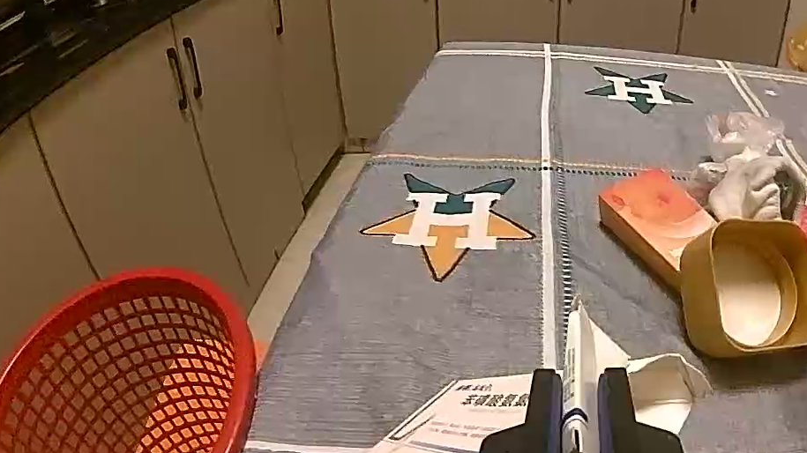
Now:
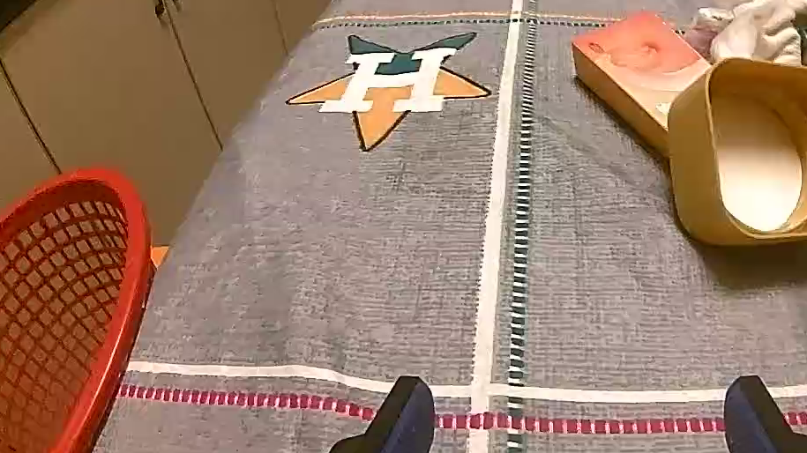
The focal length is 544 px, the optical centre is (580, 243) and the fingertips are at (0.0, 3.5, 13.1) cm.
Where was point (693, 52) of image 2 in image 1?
[695, 203]
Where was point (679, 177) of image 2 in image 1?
[689, 307]
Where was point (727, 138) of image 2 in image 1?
[724, 277]
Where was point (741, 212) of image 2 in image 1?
[735, 333]
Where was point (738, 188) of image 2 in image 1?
[733, 314]
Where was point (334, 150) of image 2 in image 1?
[410, 278]
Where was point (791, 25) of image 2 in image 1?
[772, 180]
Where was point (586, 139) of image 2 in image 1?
[613, 276]
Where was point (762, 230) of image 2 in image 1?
[751, 345]
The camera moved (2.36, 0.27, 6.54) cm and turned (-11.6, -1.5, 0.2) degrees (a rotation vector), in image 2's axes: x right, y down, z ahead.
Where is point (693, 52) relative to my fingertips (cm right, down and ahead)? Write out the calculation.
Match in image 1: (695, 203)
Lens distortion: too large to triangulate
Depth ≈ 23.9 cm
Right of the camera ≈ 5.3 cm
Down from the camera ≈ -8.9 cm
From the fingertips = (right, down, depth) − fingertips = (5.3, -8.9, 23.9) − (0.0, 3.5, 13.1) = (5.3, -12.4, 10.8) cm
Would the fingertips close on that exact spot? no
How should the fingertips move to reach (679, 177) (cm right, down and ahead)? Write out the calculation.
Match in image 1: (689, 307)
Lens distortion: small
Without the rotation = (689, 307) rotated by (11.6, 1.5, -0.2) degrees = (704, 196)
Disparity in x = 704 − 679 = 25 px
Pixels from centre = 704 − 580 = 124 px
Depth = (focal length × move right − pixels from centre × move ahead) / disparity = (544 × 2.36 − 124 × 6.54) / 25 = (1283.84 − 810.96) / 25 = 472.88 / 25 = 18.9 cm
Right of the camera = (x − centre x) × depth / focal length = (679 − 580) × 18.9 / 544 = 3.4 cm
Down from the camera = (y − centre y) × depth / focal length = (177 − 243) × 18.9 / 544 = -2.3 cm
From the fingertips = (right, down, depth) − fingertips = (3.4, -2.3, 18.9) − (0.0, 3.5, 13.1) = (3.4, -5.8, 5.8) cm
Would the fingertips close on that exact spot? no
